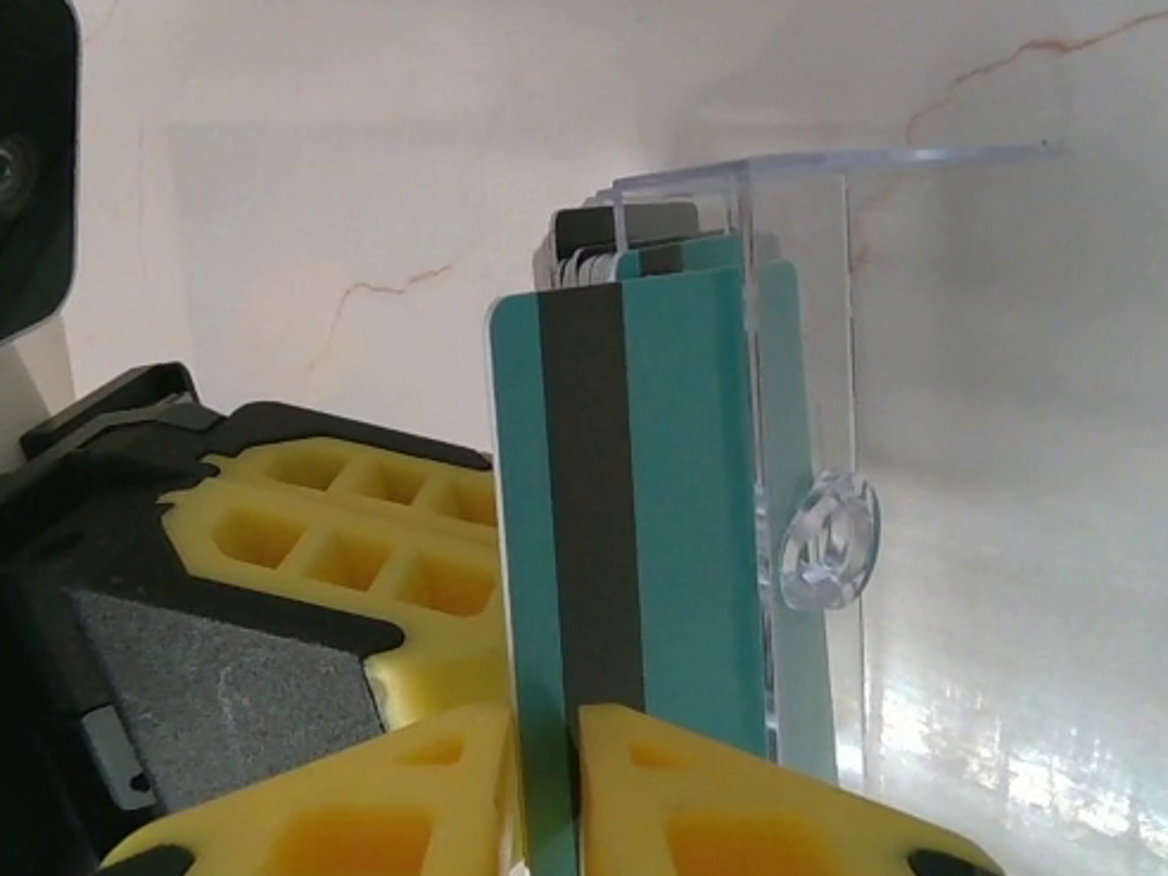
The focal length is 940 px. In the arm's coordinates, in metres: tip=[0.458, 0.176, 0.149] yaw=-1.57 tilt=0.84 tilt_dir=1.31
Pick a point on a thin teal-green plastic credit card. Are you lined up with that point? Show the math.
Thin teal-green plastic credit card: pixel (620, 483)
Where the gripper would land if lowered vertically: (631, 696)
Offset right in the picture ~ -0.001 m
Offset up in the picture ~ 0.025 m
Picture right, in the arm's axes = (cos(yaw), sin(yaw)) = (cos(-1.57), sin(-1.57)) = (0.001, -1.000)
Picture up, in the arm's axes = (-sin(yaw), cos(yaw)) = (1.000, 0.001)
Move = offset right * picture right + offset up * picture up = -0.001 * (0.001, -1.000) + 0.025 * (1.000, 0.001) = (0.025, 0.001) m
New position = tip + move = (0.458, 0.176) + (0.025, 0.001) = (0.483, 0.177) m
Distance to move = sqrt(0.025**2 + 0.001**2) = 0.025 m
Lined up (within 0.02 m)? 0.025 >= 0.02, so no
